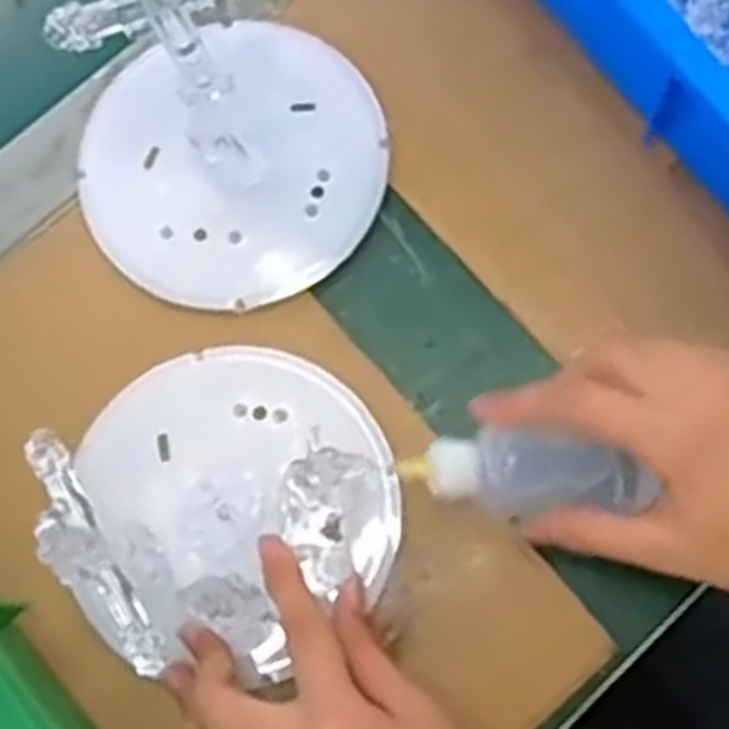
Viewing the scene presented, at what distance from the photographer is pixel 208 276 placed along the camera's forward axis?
0.481 metres

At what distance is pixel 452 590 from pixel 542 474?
2.91 inches

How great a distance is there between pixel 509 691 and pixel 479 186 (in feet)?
0.678

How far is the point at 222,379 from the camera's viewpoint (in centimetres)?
47.1

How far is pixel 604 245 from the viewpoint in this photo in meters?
0.479

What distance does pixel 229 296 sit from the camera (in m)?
0.478

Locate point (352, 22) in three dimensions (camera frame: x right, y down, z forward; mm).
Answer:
(-6, -152, 503)

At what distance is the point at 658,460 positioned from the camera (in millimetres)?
382

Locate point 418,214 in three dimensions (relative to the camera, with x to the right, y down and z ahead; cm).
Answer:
(2.3, -6.5, 48.8)

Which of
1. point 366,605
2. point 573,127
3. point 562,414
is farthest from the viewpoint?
point 573,127

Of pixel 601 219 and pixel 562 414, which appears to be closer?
pixel 562 414

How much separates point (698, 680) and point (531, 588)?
0.241m

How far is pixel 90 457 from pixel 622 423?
8.24 inches

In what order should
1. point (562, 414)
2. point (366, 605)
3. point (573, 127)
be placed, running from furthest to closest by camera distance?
point (573, 127) → point (366, 605) → point (562, 414)

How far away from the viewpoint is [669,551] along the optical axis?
39.0 cm

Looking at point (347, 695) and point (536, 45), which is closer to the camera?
point (347, 695)

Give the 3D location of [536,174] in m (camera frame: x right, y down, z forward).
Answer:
(0.074, -0.082, 0.484)

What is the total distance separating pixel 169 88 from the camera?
0.490m

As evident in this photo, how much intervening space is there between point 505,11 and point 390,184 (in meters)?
0.096

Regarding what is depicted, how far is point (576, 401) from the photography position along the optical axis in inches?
15.55

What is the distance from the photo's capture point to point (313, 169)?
0.486 metres

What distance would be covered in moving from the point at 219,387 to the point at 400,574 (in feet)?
0.344
